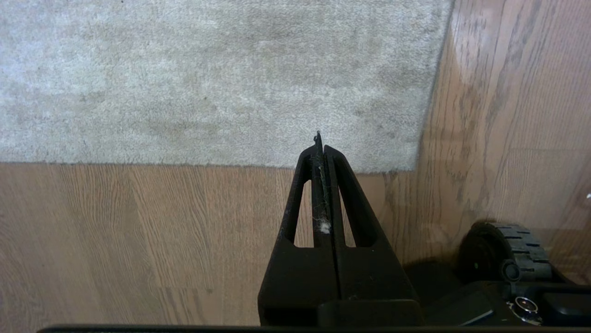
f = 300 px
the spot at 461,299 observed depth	36.3 centimeters.
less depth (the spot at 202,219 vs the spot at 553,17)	The spot at 553,17.
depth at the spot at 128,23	40.7 centimeters.
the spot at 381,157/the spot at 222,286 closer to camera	The spot at 381,157.
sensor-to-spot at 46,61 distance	43.4 centimeters.
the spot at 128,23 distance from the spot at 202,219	33.3 centimeters.
